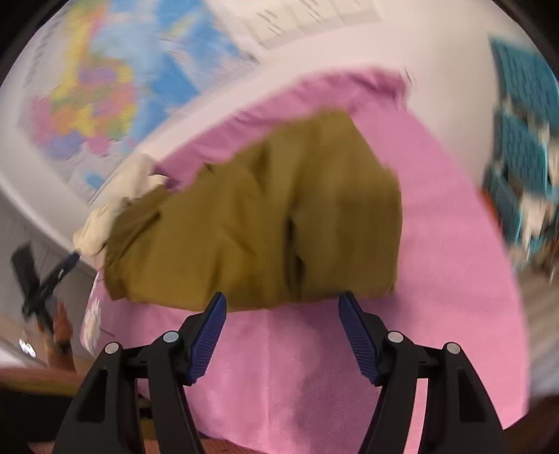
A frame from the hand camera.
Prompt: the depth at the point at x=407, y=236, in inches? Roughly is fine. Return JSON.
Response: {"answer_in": 7}

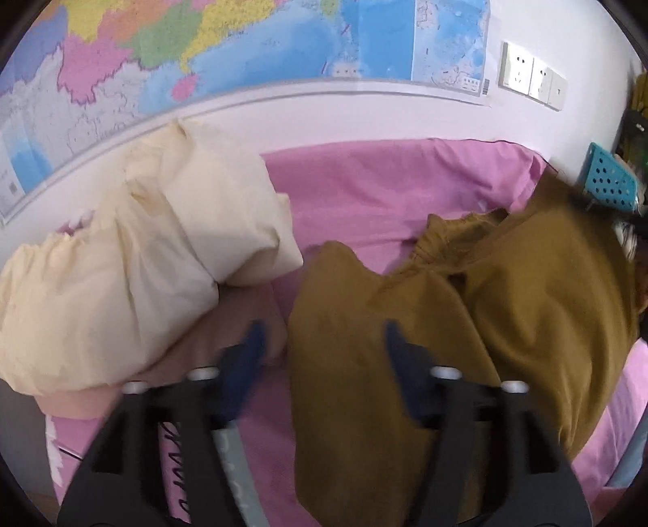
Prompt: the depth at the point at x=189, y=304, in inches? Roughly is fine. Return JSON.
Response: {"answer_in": 6}

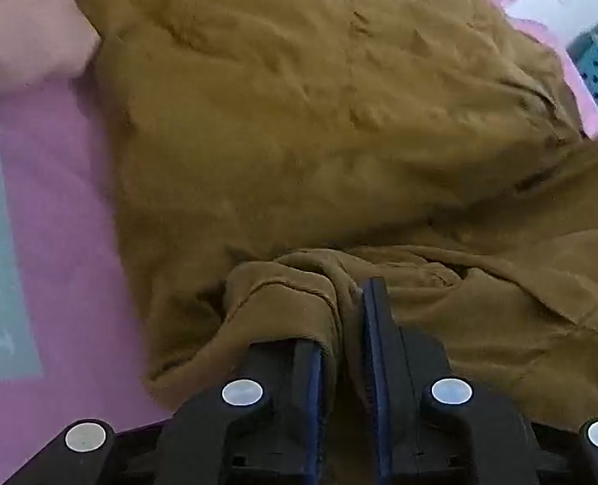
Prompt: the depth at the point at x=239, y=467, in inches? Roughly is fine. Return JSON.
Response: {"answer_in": 3}

